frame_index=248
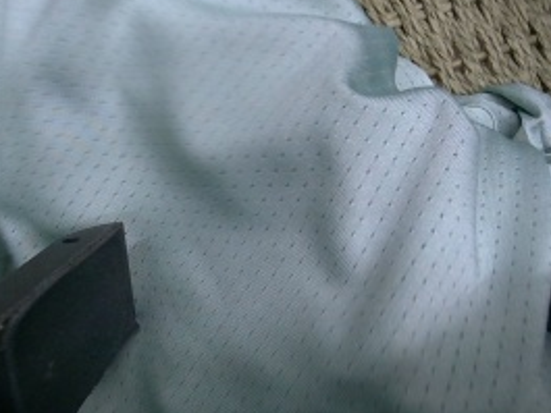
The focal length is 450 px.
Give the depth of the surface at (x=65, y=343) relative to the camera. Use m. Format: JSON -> {"answer_m": 0.069}
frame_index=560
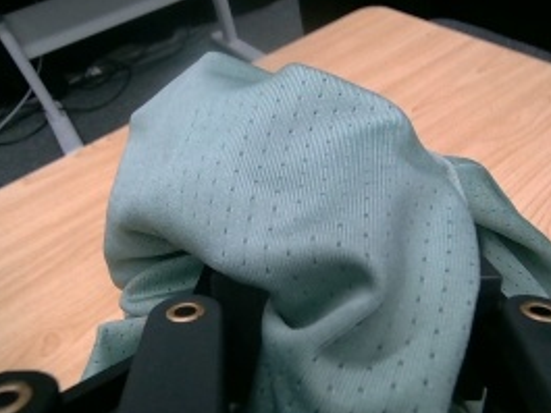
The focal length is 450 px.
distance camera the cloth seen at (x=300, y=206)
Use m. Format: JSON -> {"answer_m": 0.074}
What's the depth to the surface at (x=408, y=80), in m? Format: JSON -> {"answer_m": 0.387}
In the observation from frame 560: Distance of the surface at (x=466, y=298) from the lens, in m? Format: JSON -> {"answer_m": 0.070}
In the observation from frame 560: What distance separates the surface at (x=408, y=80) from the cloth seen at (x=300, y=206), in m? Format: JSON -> {"answer_m": 0.349}
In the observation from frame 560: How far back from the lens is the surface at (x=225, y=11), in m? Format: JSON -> {"answer_m": 1.807}
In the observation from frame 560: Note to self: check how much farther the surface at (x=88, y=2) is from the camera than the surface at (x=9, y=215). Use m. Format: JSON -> {"answer_m": 1.206}
